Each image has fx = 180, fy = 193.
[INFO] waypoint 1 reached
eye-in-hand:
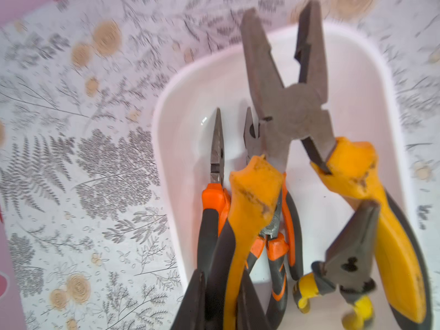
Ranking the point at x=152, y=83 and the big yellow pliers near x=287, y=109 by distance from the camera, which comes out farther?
point at x=152, y=83
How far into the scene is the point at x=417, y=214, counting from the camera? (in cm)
15.2
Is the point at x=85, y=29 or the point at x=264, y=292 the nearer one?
point at x=264, y=292
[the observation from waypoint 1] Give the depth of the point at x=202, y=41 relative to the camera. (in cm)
18.8
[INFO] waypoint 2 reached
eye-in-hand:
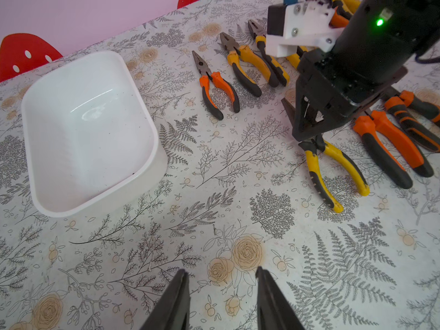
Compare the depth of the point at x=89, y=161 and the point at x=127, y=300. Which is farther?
point at x=89, y=161
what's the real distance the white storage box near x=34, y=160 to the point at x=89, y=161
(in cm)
6.4
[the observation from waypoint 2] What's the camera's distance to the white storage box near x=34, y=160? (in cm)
24.6
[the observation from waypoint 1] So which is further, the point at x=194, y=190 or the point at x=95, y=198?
point at x=95, y=198
